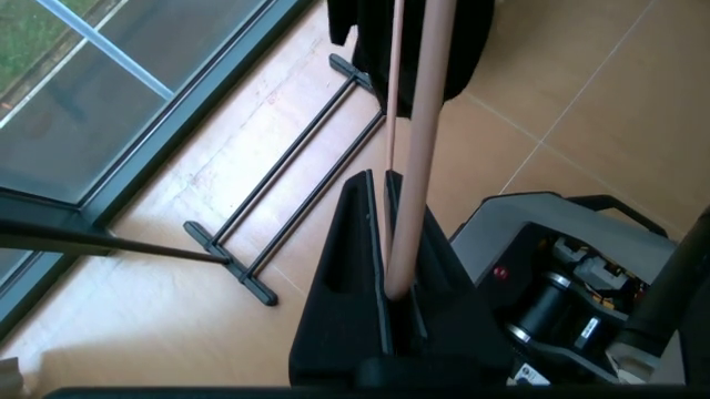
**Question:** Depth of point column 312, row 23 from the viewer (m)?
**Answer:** 1.312 meters.

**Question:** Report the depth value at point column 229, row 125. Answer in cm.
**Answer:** 124.1 centimeters.

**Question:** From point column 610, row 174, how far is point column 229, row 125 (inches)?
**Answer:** 48.5 inches.

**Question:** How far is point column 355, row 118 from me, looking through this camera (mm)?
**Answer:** 1192 millimeters.

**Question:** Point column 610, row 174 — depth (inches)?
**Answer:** 43.0 inches.

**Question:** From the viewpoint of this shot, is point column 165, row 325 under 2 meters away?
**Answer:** Yes.

